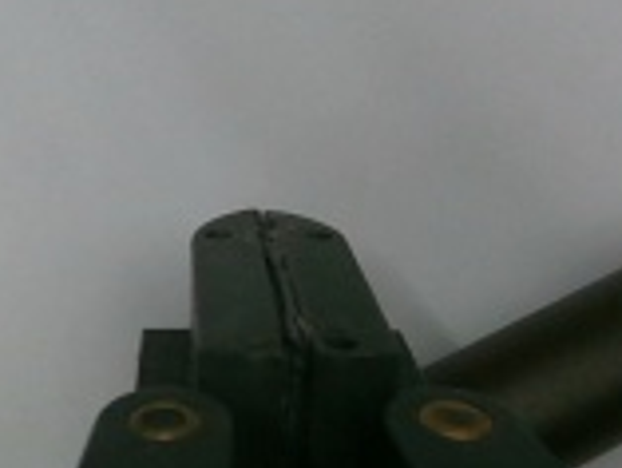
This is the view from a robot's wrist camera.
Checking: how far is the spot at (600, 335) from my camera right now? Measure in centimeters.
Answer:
9.3 cm
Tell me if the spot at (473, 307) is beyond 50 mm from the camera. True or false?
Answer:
true
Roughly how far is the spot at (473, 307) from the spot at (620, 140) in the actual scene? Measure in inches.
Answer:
1.3 in
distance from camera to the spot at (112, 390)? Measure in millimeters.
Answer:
114 mm
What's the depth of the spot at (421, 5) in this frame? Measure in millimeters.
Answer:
131 mm
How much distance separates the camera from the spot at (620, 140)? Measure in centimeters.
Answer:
13.0 cm
